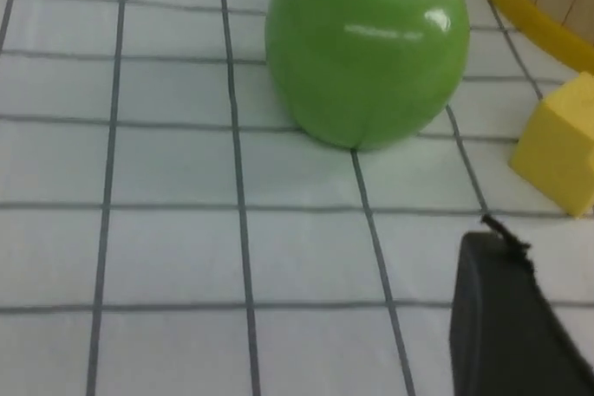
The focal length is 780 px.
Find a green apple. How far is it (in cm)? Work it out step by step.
Pixel: (368, 26)
Edge pixels: (267, 17), (463, 71)
Apparent size = √((463 - 267)² + (71 - 17)²) = 203 px
Real size ≈ 7.7 cm
Distance from the camera = focal length × real size / apparent size = 780 × 7.7 / 203 = 29.6 cm
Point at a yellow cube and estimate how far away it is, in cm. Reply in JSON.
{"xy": [584, 137], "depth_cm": 29.2}
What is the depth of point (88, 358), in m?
0.233
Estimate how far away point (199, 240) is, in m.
0.271
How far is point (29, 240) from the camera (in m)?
0.260
